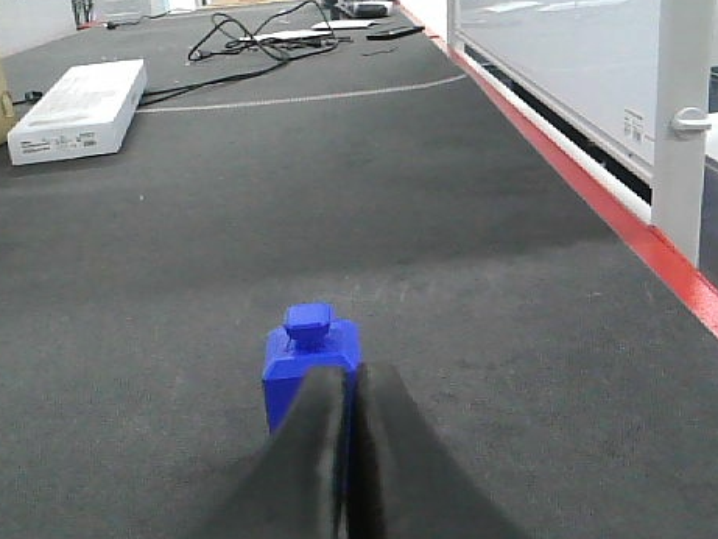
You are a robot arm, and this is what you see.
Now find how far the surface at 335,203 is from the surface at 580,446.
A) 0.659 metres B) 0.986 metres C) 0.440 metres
C)
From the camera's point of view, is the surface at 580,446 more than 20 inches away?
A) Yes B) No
B)
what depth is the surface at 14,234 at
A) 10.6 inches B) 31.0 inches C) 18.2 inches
B)
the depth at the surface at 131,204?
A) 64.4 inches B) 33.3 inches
B)
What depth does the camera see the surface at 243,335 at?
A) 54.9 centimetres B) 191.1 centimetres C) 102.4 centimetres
A)
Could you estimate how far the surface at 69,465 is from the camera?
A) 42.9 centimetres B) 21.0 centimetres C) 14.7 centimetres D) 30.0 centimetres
A)
